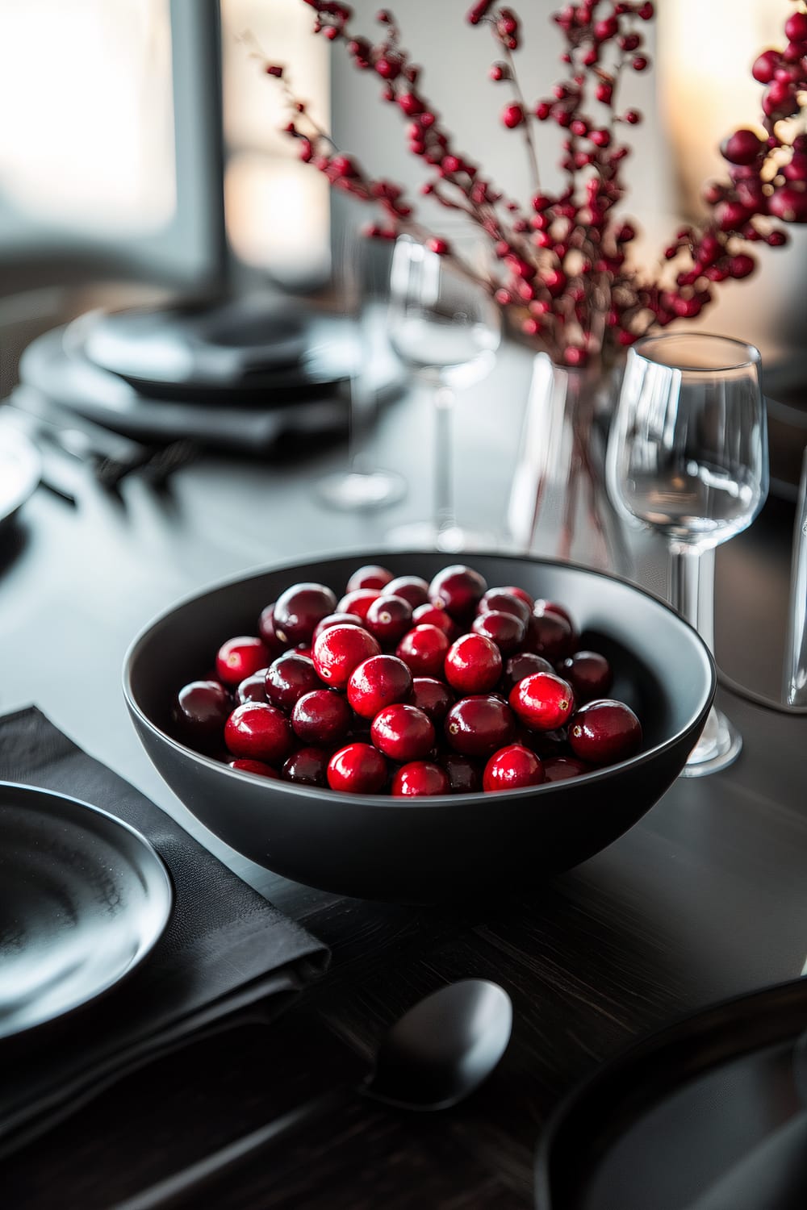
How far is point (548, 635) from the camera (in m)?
0.68
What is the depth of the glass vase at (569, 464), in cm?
90.2
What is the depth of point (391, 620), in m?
0.67
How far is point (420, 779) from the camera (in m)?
0.56
